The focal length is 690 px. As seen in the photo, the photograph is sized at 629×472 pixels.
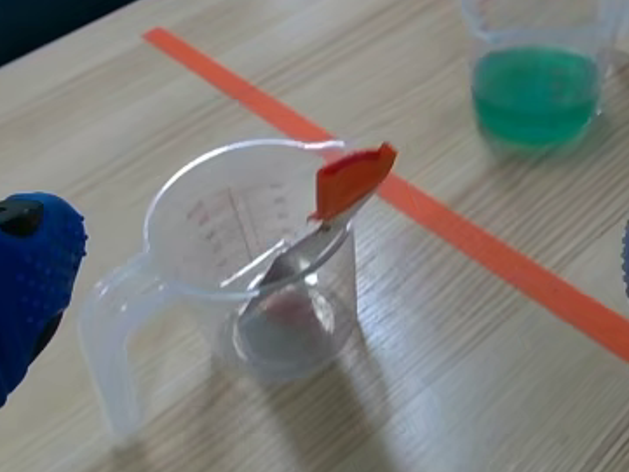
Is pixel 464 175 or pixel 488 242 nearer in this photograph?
pixel 488 242

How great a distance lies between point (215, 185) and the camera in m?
0.329

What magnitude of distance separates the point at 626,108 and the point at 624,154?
0.044 m

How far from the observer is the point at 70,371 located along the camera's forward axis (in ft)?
1.168

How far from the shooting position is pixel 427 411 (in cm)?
31.3

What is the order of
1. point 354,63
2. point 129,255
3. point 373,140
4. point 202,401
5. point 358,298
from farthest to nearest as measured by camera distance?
point 354,63, point 373,140, point 129,255, point 358,298, point 202,401

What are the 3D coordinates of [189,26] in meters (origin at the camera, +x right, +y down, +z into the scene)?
(-0.109, -0.183, 0.587)

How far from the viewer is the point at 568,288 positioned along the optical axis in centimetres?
34.6

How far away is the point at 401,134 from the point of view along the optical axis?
1.464ft

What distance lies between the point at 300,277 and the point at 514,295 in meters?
0.137

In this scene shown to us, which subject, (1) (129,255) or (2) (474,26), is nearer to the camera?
(2) (474,26)

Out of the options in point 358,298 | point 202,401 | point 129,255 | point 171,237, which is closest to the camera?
point 171,237

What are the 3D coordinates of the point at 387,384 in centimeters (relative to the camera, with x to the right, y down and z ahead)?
(3.4, 6.9, 32.5)

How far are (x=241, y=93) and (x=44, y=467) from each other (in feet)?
0.959

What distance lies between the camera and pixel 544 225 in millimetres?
376

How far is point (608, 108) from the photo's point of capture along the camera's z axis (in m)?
0.433

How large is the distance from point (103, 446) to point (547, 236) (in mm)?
249

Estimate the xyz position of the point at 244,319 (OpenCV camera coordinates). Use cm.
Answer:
(-2.8, 3.3, 27.9)

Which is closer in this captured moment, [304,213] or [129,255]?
[304,213]

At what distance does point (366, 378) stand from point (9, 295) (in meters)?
0.252

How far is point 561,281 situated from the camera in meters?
0.349

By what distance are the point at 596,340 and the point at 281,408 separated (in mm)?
150

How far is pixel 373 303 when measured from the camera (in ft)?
1.174
